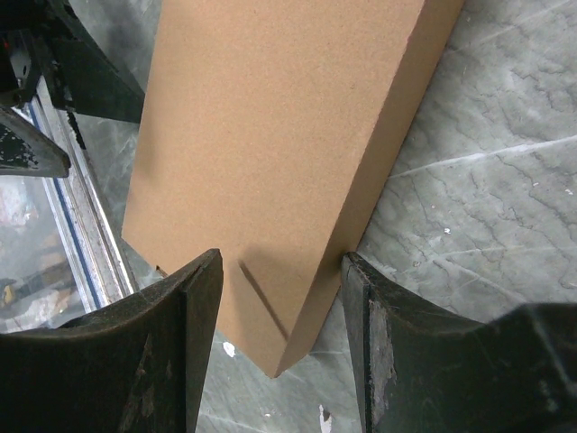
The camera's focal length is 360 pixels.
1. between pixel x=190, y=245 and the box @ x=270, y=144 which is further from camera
Pixel x=190, y=245.
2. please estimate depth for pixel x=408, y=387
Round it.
6 cm.
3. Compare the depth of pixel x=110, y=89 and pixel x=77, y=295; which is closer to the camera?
Pixel x=110, y=89.
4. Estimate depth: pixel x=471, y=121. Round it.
13 cm.
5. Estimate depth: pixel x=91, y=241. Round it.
31 cm.
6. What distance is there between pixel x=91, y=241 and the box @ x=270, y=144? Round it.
25 cm.
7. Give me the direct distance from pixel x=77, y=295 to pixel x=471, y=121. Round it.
36 cm.
